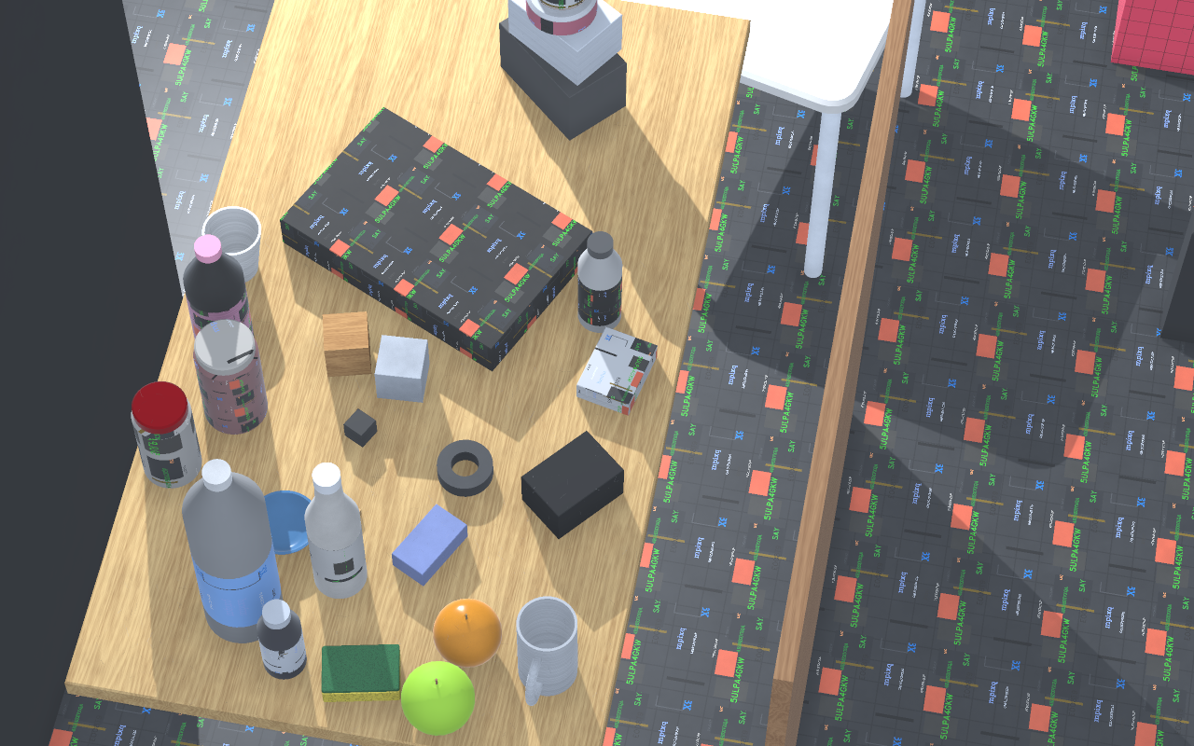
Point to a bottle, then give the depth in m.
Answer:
[599, 283], 3.549 m

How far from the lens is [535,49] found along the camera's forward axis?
3.73m

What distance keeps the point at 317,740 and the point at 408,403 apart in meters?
0.95

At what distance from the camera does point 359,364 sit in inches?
141.26

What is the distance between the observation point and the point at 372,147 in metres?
3.71

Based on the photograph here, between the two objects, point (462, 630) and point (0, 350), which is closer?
point (462, 630)

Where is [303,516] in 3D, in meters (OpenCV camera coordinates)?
(-0.332, 0.162, 3.503)

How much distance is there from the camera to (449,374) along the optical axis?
360.9 centimetres

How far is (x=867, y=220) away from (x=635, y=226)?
18.50 inches

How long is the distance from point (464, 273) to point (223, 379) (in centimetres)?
33.4

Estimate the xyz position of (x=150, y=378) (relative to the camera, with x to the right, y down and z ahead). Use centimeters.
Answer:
(-66.8, 0.8, 462.7)

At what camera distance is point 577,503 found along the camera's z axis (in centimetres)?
346.0

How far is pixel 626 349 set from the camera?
3.60m

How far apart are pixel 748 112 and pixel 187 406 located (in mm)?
1733

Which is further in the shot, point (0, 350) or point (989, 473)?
point (989, 473)

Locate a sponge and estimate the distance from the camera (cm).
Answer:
(361, 672), 337.7 cm

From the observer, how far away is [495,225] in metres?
3.66

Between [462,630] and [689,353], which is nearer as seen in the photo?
[462,630]

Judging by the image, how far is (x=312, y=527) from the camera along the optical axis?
10.953 feet
